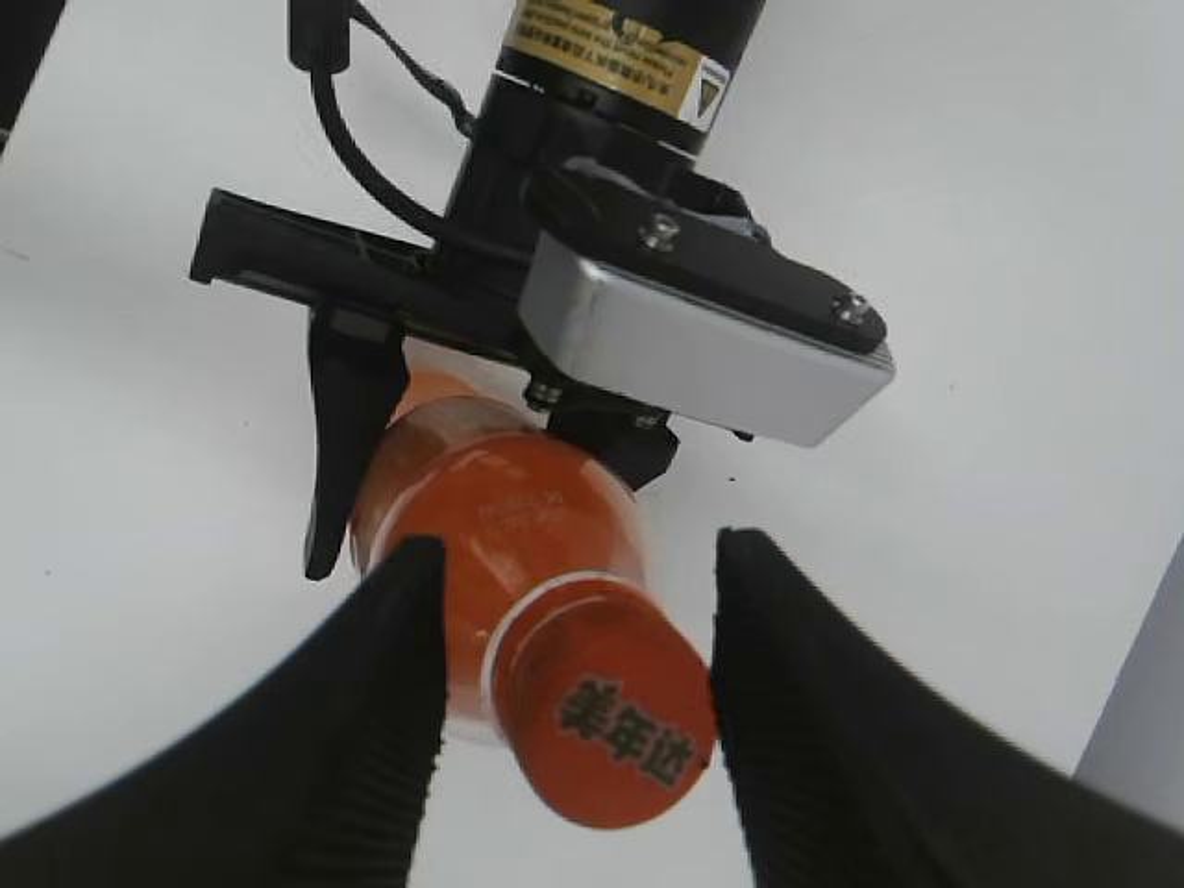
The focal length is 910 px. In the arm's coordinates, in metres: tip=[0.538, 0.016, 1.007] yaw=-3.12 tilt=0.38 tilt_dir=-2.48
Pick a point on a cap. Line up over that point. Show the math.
Cap: pixel (622, 731)
Spot straight below the gripper: (560, 568)
Gap right in the image ~ 0.004 m
Gap up in the image ~ -0.017 m
Image right, in the arm's axes = (cos(yaw), sin(yaw)) = (cos(-3.12), sin(-3.12)) = (-1.000, -0.022)
Image up, in the arm's axes = (-sin(yaw), cos(yaw)) = (0.022, -1.000)
Move = gap right * image right + gap up * image up = 0.004 * (-1.000, -0.022) + (-0.017) * (0.022, -1.000) = (-0.004, 0.017) m
Target = tip + move = (0.538, 0.016) + (-0.004, 0.017) = (0.534, 0.033) m
Distance to move = sqrt((-0.004)**2 + 0.017**2) = 0.017 m
Lined up to begin with (within 0.02 m)? 0.017 < 0.02, so yes
